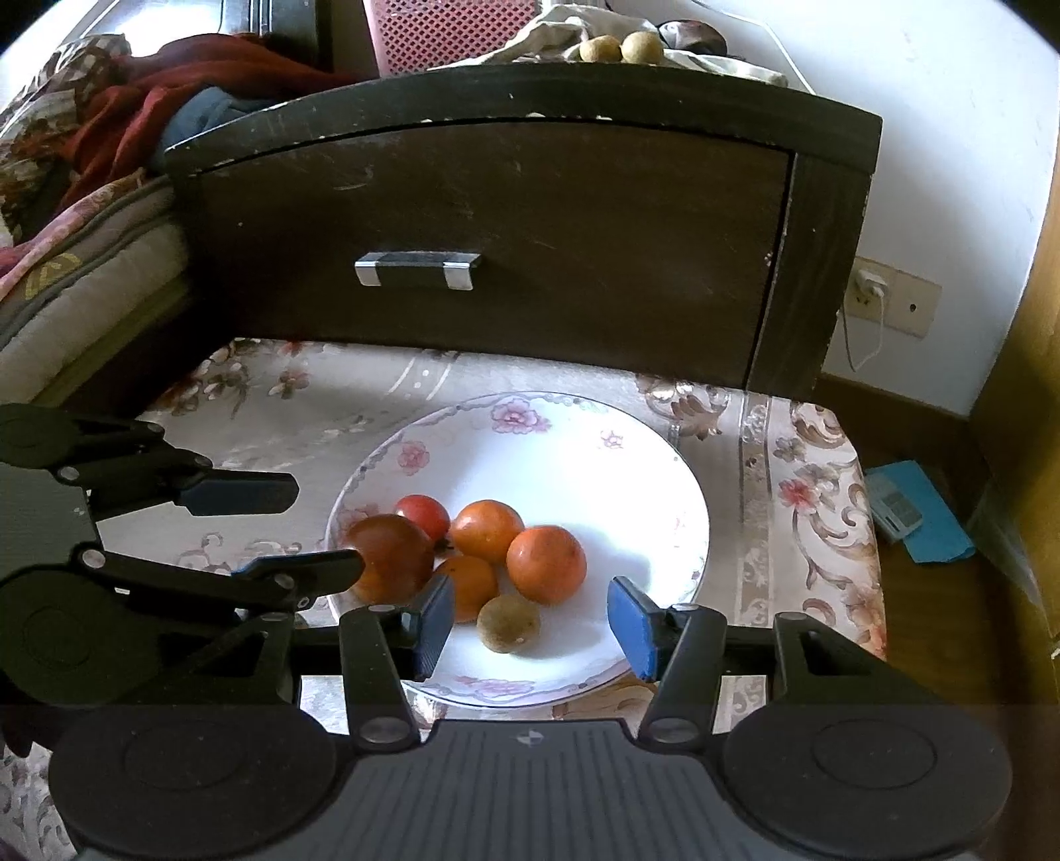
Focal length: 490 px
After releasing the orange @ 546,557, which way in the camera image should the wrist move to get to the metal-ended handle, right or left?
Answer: left
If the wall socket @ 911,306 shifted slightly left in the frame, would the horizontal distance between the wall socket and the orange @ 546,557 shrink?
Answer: yes
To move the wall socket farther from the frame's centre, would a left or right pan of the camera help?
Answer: left
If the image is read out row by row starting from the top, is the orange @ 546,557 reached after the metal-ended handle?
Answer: yes
